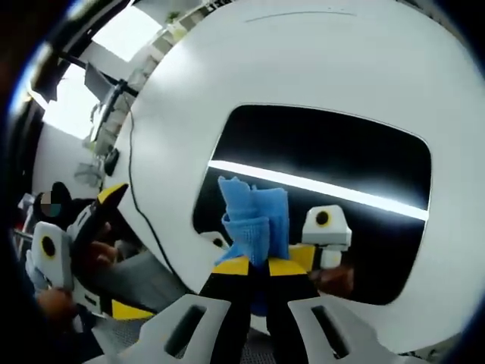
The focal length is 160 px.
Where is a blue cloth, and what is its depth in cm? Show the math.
Location: (255, 219)
Opposite edges: (222, 221), (288, 223)
Size in the image = sqrt((288 - 222)**2 + (223 - 221)**2) = 66 px
Actual size ~ 4.3 cm
Depth = focal length * actual size / size in the image = 160 * 4.3 / 66 = 10.4 cm
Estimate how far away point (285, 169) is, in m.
0.14
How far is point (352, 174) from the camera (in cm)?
11.5
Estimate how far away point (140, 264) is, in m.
0.19
